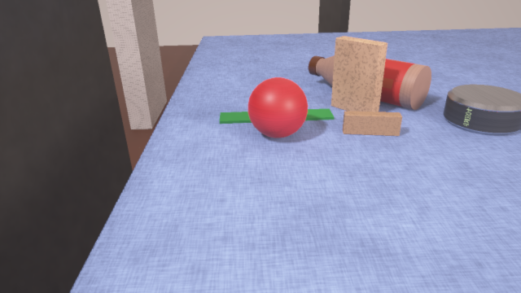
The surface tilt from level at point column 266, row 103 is 63°.
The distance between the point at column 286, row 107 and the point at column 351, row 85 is 13.1 cm.
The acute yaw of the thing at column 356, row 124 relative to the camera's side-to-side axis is 8°.
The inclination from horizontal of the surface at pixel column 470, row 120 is 90°.
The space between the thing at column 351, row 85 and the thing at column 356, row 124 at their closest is 3.7 cm.
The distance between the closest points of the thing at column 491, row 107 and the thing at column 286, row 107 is 17.2 cm.
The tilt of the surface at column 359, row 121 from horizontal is 90°.
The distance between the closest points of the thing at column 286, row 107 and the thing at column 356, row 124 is 4.2 cm.
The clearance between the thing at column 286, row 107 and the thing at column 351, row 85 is 8.3 cm.
